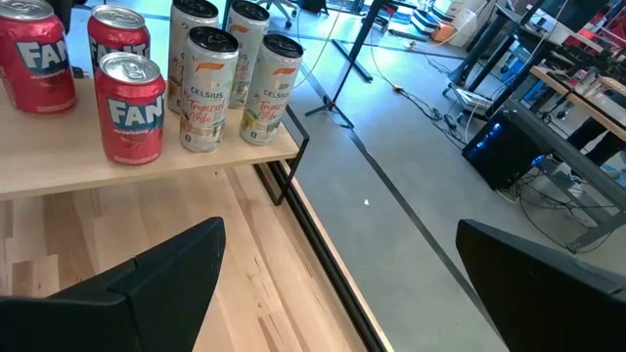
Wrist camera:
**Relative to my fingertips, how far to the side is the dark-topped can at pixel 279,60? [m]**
0.06 meters left

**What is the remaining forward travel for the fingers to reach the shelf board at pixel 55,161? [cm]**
24 centimeters

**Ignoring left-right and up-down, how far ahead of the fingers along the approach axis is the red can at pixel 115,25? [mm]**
301 millimeters

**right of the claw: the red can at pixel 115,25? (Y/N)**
N

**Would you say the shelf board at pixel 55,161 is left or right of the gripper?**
left

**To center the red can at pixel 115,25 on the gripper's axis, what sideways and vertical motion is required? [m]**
0.24 meters left, then 0.09 meters up

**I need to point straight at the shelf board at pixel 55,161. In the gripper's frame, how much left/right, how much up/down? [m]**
0.31 meters left, then 0.05 meters down

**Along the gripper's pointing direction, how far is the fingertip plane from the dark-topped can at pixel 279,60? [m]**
0.33 meters

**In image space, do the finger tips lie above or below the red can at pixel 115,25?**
below

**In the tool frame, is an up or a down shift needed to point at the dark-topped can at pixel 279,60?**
up

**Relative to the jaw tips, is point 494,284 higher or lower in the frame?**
lower

